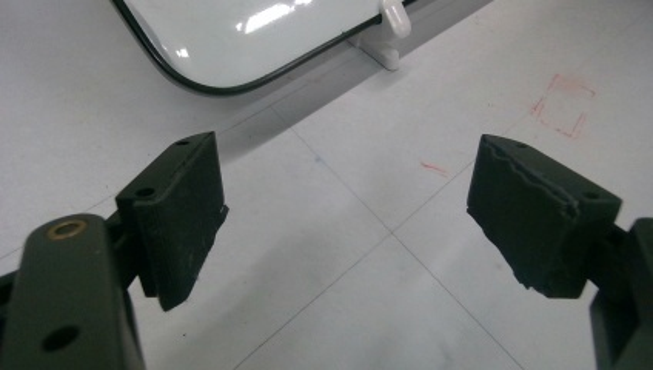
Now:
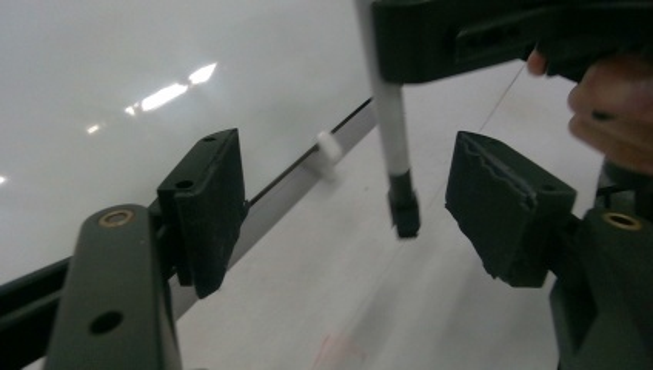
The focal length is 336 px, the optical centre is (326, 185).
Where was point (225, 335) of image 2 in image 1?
[465, 59]
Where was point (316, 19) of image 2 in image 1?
out of view
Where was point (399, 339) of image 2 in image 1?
[624, 91]
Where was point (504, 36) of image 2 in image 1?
out of view
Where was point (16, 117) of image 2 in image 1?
out of view
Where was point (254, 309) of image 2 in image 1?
[487, 49]
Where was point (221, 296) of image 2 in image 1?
[456, 36]
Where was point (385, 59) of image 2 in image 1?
out of view
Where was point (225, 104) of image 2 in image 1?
out of view
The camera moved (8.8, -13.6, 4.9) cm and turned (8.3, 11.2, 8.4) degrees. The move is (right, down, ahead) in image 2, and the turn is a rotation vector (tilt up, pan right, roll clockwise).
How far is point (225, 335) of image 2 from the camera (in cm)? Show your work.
Match in image 1: (465, 59)
Lens distortion: small
Corrected for the turn = (465, 59) rotated by (-8.3, -11.2, -8.4) degrees = (375, 105)
Parallax in y = 105 − 335 = -230 px
Pixels from centre = 105 − 185 = -80 px
Depth = (focal length × move down − pixels from centre × move ahead) / parallax = (336 × (-13.6) − (-80) × 4.9) / (-230) = (-4569.6 − (-392)) / (-230) = -4177.6 / (-230) = 18.2 cm
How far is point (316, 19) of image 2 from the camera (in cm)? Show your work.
Match in image 1: out of view, so can't triangulate
Depth ≈ 24.5 cm
